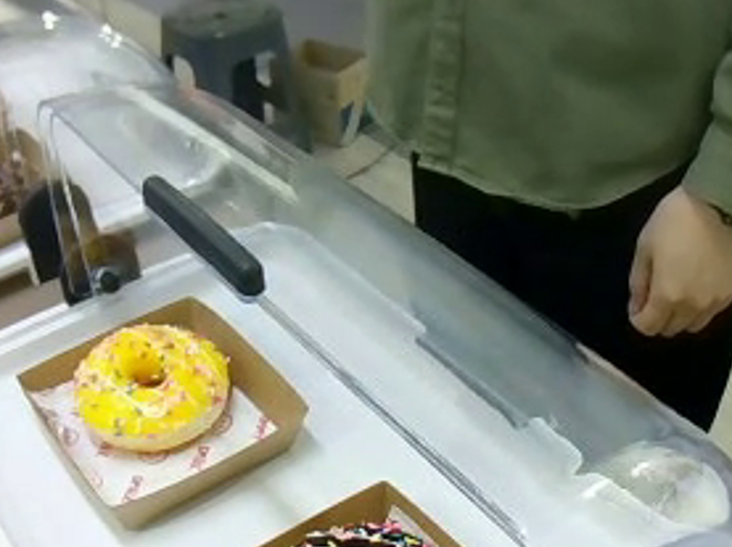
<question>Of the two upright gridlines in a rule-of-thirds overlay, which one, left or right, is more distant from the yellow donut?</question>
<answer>right</answer>
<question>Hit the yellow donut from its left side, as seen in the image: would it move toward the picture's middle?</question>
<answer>yes</answer>
